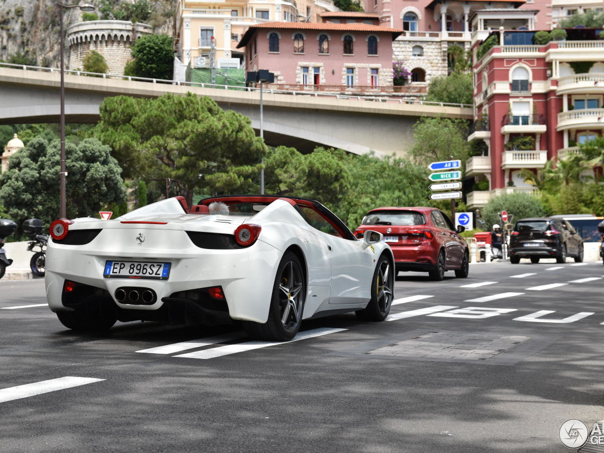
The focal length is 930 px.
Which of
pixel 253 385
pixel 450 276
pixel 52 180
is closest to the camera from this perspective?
pixel 253 385

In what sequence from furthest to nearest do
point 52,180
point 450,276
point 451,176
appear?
point 52,180
point 451,176
point 450,276

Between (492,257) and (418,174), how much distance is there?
2705cm

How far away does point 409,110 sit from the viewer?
72421mm

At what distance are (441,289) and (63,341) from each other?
996 cm

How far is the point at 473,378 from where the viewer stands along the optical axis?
628 cm

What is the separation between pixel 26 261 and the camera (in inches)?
1185

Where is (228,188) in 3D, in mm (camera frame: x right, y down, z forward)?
(-4447, -2271, 56008)

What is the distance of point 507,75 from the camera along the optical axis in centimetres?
7084

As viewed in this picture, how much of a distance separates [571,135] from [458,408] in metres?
68.9

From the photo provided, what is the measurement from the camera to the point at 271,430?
4.49 metres

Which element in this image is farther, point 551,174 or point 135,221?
point 551,174

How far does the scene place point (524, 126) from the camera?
70.5 m

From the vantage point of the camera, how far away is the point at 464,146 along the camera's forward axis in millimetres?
75260

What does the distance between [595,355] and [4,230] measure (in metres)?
15.5

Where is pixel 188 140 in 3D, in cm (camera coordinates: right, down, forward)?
(-660, -499, 5428)

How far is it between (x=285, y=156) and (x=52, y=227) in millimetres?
56587

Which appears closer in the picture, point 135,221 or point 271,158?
point 135,221

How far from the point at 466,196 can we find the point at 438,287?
60.5m

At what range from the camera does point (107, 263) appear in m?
7.63

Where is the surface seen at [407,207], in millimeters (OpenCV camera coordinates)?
(2240, -394, 19731)

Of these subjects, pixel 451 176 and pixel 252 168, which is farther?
pixel 252 168

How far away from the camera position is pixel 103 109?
185 ft
